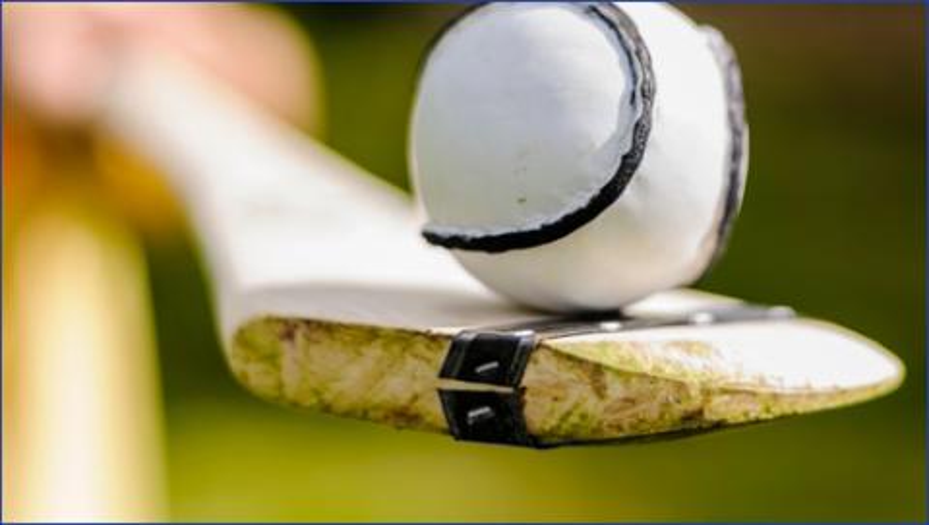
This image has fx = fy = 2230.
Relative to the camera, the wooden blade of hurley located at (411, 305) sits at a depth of 0.476 m.
